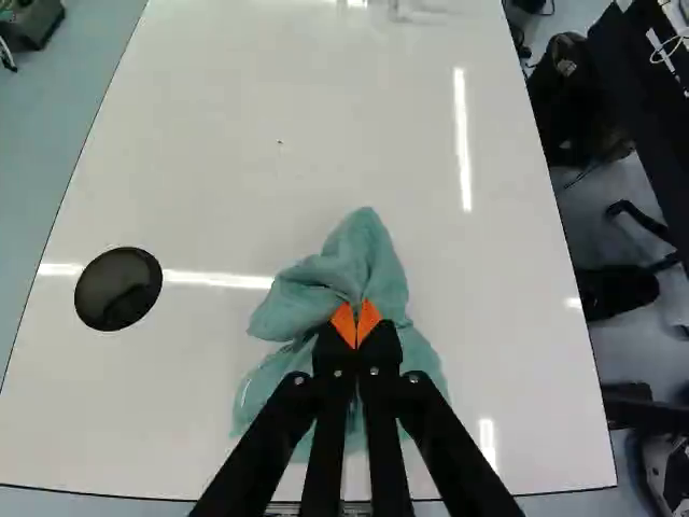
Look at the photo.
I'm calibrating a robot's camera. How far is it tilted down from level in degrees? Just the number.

71

